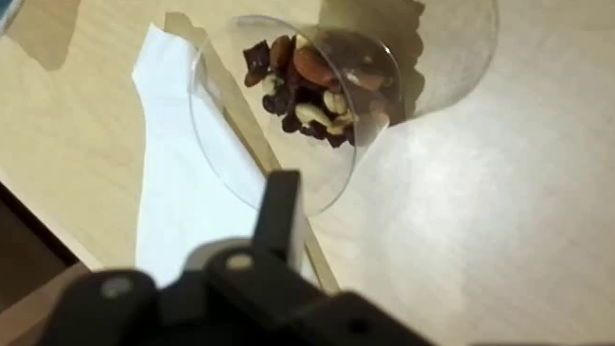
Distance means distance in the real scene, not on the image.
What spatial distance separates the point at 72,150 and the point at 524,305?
1.075ft

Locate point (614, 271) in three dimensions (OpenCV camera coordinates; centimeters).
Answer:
(13.6, 4.4, 30.0)

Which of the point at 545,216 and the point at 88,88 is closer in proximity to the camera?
the point at 545,216

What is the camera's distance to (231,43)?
383 millimetres

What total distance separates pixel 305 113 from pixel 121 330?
234 mm

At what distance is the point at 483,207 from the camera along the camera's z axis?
327 mm

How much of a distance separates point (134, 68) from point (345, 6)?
0.141m

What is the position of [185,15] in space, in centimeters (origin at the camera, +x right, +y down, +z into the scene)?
(-6.9, -9.0, 39.6)

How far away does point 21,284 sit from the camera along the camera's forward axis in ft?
4.874

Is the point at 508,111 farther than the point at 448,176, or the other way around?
the point at 448,176

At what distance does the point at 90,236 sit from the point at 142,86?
0.160 meters

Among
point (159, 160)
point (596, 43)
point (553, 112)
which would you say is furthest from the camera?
point (159, 160)

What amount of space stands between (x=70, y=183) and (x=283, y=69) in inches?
10.23

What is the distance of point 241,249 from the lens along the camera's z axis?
12.2cm

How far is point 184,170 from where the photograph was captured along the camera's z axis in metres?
0.423

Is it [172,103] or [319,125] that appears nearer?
[319,125]

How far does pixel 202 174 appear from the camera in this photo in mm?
417

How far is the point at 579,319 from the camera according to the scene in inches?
12.52

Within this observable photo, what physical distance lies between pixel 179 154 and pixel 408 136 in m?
0.150

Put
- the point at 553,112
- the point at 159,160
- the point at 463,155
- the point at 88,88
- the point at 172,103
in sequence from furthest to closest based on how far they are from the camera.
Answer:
the point at 88,88
the point at 159,160
the point at 172,103
the point at 463,155
the point at 553,112

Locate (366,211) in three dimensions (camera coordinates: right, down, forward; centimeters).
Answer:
(3.2, 2.0, 37.0)

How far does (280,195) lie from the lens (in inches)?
5.66

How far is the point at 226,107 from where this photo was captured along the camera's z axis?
15.77 inches
